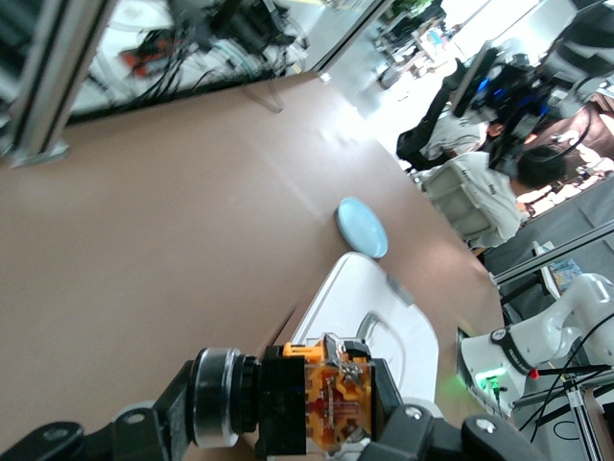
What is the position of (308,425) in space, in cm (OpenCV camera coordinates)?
(-0.1, 6.8, 13.1)

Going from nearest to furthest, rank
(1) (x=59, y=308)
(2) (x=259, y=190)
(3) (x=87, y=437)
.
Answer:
(3) (x=87, y=437), (1) (x=59, y=308), (2) (x=259, y=190)

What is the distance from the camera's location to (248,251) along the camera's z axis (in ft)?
2.241

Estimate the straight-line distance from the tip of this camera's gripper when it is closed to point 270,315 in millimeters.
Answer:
482

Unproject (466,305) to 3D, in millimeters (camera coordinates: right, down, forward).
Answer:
(543, 246, 1282)

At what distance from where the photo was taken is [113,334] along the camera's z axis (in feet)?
1.471

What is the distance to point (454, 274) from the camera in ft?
4.459

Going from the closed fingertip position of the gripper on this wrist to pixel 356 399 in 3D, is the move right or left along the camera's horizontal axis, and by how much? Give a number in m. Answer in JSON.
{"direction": "right", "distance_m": 0.027}

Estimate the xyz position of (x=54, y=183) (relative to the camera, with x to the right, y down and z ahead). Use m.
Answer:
(-0.342, -0.068, 0.492)

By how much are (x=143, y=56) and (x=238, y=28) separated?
1.593 ft

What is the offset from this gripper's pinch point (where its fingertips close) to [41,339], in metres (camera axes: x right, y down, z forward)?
(-0.279, 0.051, 0.232)

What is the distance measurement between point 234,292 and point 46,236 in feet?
0.888

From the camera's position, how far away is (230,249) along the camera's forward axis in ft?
2.139

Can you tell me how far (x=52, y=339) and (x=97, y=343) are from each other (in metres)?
0.045

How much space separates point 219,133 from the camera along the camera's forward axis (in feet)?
2.651

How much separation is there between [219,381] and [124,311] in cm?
39.8

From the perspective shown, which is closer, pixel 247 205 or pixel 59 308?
pixel 59 308

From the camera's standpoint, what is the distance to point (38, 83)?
41.9 centimetres

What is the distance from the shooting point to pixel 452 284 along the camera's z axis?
51.14 inches

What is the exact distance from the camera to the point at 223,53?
3.282 ft

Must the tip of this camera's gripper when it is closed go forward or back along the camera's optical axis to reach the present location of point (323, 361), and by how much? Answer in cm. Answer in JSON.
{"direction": "back", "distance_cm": 2.8}

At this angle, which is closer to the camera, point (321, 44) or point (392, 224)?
point (392, 224)

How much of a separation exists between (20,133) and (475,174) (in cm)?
200.2

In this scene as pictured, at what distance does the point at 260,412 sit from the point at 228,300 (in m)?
0.480

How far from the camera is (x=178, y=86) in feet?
2.559

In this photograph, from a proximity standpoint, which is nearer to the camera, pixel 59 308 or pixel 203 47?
pixel 59 308

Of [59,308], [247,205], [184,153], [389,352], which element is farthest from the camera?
[247,205]
